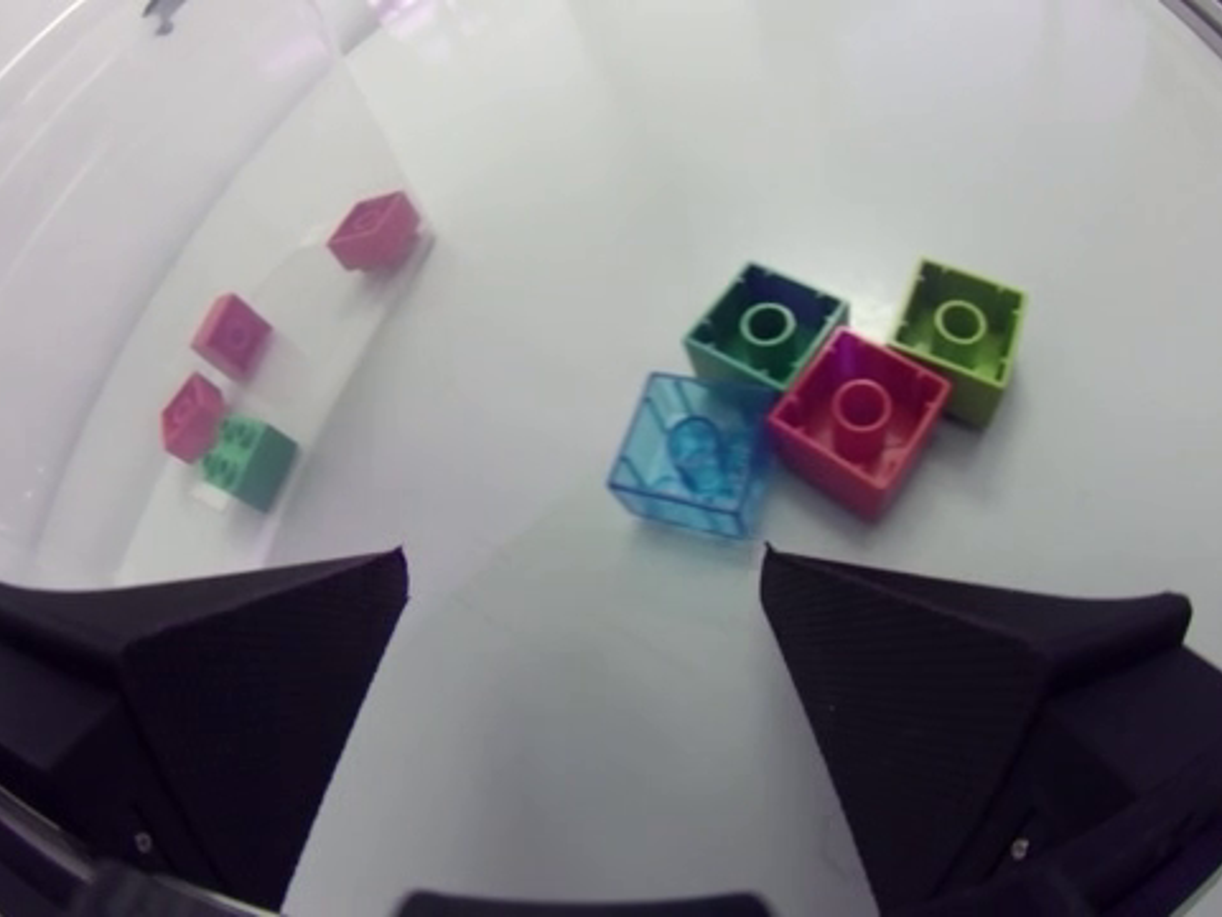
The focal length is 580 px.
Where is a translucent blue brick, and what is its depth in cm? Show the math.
Pixel: (693, 457)
Edges: (628, 434), (767, 467)
Span in pixels = √((767 - 628)² + (467 - 434)²) = 143 px
Real span ≈ 3.4 cm
Distance = focal length × real span / span in pixels = 580 × 3.4 / 143 = 13.8 cm
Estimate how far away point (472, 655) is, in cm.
14.5
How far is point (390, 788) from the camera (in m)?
0.132
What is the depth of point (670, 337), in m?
0.175
